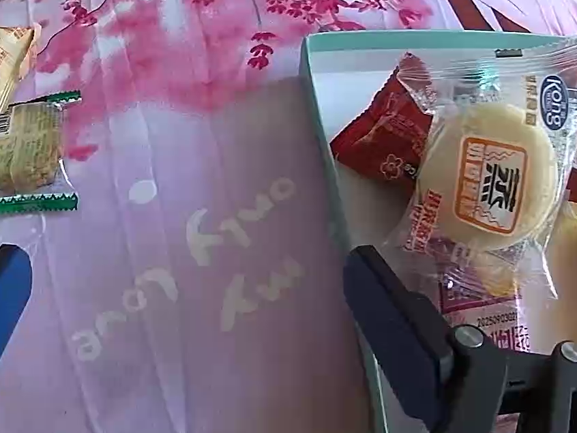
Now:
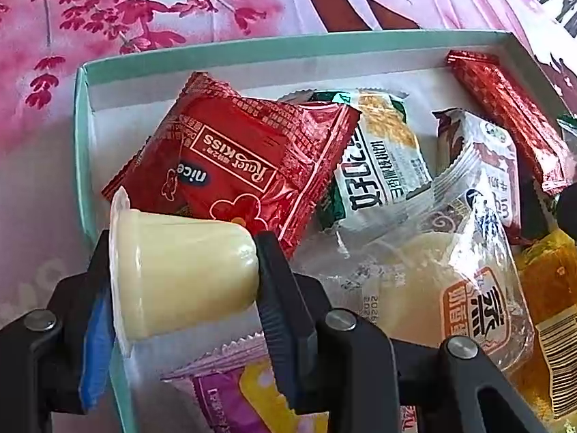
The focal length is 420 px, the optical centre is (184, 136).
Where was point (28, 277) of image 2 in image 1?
[264, 190]
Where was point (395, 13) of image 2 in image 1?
[514, 23]
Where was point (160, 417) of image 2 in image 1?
hidden
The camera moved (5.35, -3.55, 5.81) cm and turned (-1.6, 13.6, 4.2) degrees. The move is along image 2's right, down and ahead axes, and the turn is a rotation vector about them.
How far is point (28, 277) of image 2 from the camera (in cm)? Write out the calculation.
In image 1: (264, 190)
Lens distortion: too large to triangulate
Depth by eye ≈ 15.1 cm
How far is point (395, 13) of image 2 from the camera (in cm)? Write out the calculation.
In image 1: (514, 23)
Lens distortion: too large to triangulate
Depth by eye ≈ 26.1 cm
